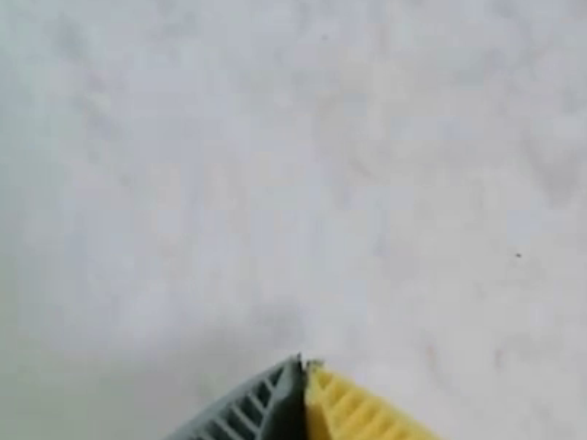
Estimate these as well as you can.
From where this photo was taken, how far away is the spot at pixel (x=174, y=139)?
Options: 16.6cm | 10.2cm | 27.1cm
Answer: 16.6cm
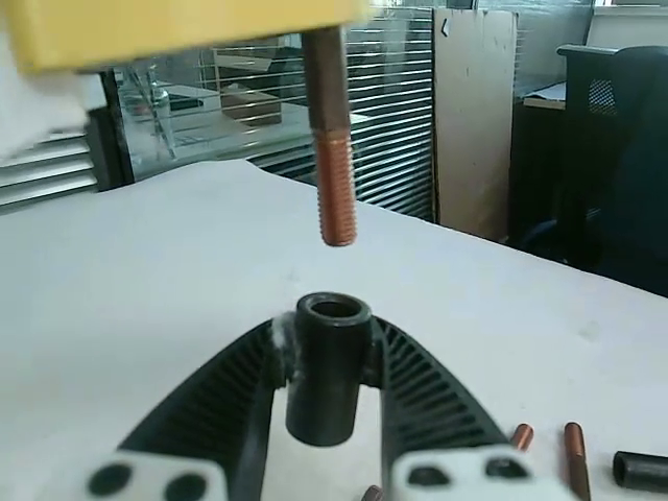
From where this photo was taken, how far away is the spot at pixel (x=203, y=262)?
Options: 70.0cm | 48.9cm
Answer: 48.9cm
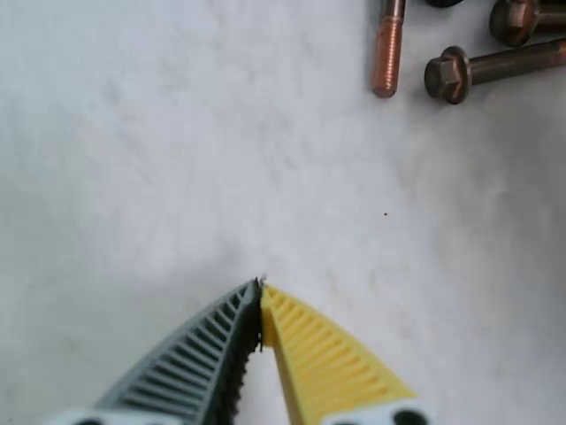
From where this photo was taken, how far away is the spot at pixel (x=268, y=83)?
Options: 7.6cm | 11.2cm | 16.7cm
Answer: 16.7cm
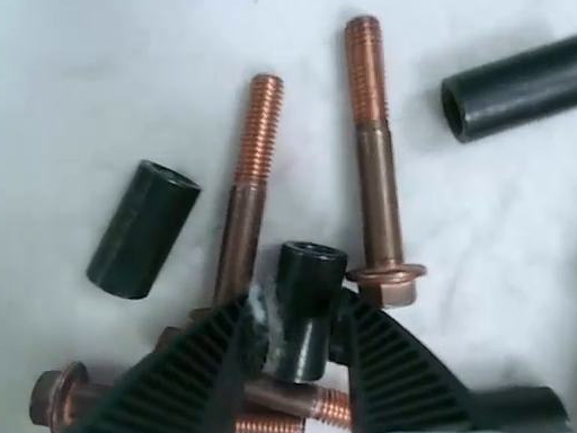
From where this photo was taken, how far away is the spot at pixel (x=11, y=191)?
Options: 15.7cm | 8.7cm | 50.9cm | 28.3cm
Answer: 15.7cm
